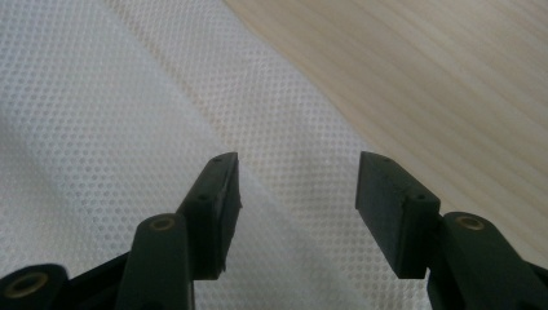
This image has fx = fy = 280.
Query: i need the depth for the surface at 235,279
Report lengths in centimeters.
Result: 13.3
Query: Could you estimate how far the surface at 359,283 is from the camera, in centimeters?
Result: 13.0
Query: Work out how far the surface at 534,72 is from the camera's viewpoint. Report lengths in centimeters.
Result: 15.3
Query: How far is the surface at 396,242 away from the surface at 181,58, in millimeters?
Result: 140
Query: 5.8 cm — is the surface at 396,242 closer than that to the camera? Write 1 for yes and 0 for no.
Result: 0
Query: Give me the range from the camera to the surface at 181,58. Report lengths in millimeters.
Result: 156
